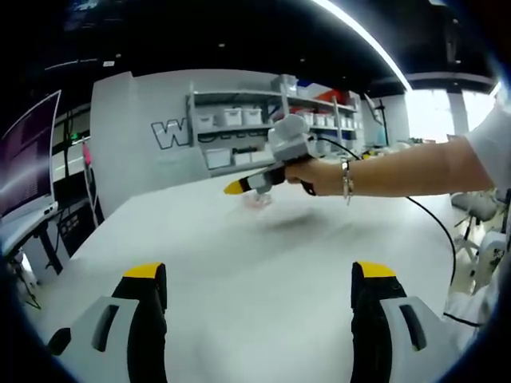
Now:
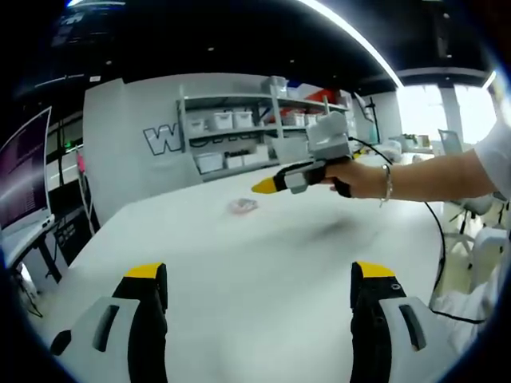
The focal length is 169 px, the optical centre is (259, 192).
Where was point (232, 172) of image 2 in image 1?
[240, 169]
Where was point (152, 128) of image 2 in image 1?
[160, 122]
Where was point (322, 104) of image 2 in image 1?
[331, 105]
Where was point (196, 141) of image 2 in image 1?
[204, 136]
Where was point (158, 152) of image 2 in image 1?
[166, 146]
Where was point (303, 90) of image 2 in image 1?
[312, 90]
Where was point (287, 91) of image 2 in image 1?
[296, 90]
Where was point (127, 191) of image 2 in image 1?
[133, 184]
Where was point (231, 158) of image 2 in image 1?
[238, 154]
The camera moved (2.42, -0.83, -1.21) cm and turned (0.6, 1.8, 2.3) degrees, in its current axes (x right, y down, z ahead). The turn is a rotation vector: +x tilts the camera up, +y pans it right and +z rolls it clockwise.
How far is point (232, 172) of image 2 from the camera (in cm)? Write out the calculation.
Same point in image 1: (240, 169)
Lens distortion: small
Without the rotation = (240, 169) rotated by (-0.6, -1.8, -2.3) degrees = (234, 172)
Shift in x = 234 - 232 = 2 px, too small to triangulate
Depth ≈ 280.7 cm
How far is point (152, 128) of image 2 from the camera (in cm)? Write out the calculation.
Same point in image 1: (160, 122)
Lens distortion: too large to triangulate
Depth ≈ 242.0 cm
